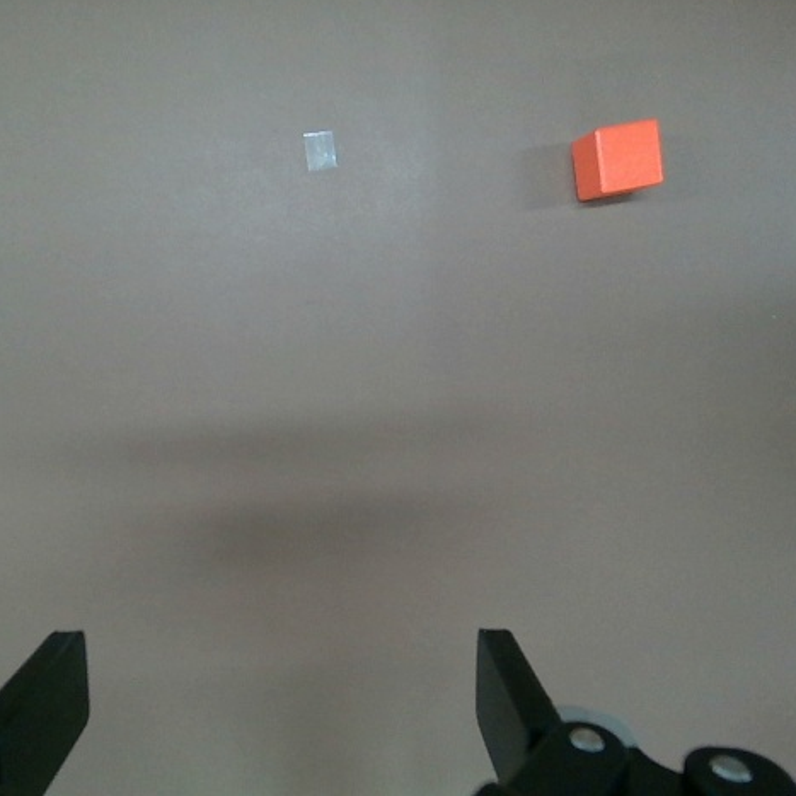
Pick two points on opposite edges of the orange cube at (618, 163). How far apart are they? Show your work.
Physical size ~ 5.4 cm
Edge pixels: (612, 125), (623, 194)
Apparent size = sqrt((623 - 612)**2 + (194 - 125)**2) = 70 px
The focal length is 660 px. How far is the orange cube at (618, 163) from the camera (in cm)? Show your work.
Distance = focal length * physical size / apparent size = 660 * 5.4 / 70 = 50.9 cm
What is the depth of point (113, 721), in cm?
62.9
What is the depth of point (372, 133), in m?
0.546
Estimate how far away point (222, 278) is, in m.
0.562
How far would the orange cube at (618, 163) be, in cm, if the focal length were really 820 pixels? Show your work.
Distance = focal length * physical size / apparent size = 820 * 5.4 / 70 = 63.3 cm
